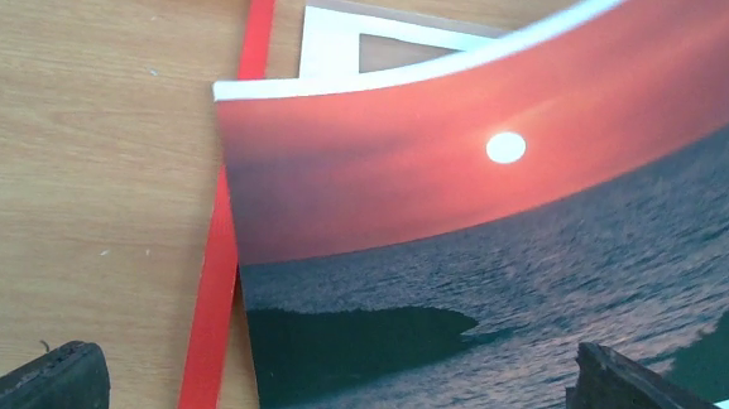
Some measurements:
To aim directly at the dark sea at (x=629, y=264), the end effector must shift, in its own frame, down.
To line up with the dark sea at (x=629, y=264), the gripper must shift right.
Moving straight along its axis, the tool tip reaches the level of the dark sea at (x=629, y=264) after 241 mm.
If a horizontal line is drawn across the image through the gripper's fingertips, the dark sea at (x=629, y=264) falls above it.
